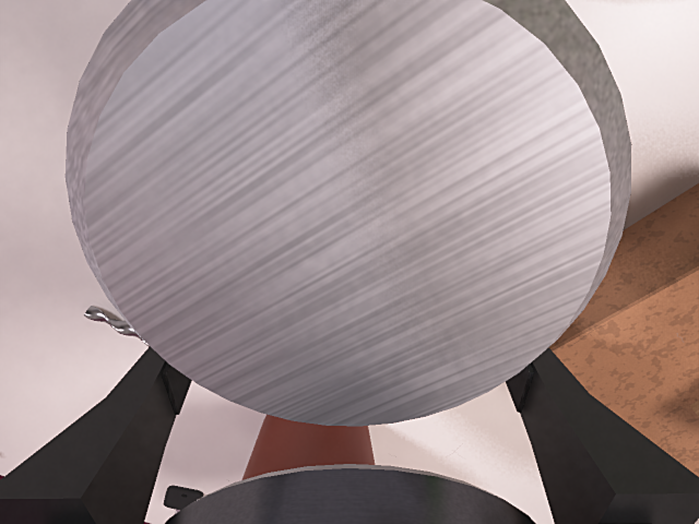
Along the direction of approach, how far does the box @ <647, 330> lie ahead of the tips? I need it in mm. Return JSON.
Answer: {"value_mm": 21}
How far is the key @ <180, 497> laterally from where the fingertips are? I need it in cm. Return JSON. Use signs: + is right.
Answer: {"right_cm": -11.3}
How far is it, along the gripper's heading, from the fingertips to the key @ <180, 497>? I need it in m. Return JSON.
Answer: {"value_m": 0.058}
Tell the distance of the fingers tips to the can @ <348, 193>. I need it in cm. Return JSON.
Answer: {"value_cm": 10.1}
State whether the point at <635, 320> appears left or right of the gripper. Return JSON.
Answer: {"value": "right"}
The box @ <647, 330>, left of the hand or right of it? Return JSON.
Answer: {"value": "right"}
